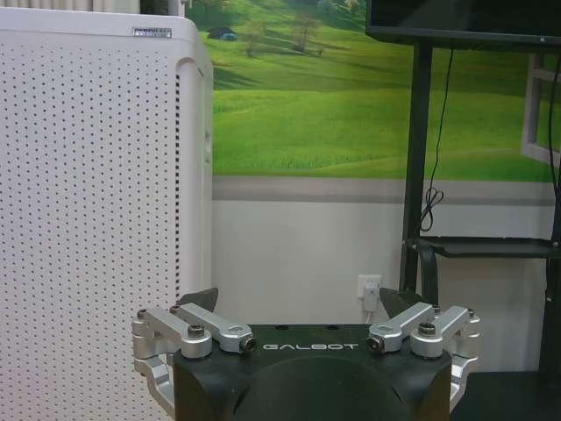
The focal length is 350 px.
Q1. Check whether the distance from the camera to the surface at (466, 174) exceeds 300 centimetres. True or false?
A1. false

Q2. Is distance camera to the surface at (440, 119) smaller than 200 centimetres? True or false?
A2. true

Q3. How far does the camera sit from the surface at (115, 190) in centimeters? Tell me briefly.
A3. Approximately 63.9 centimetres.

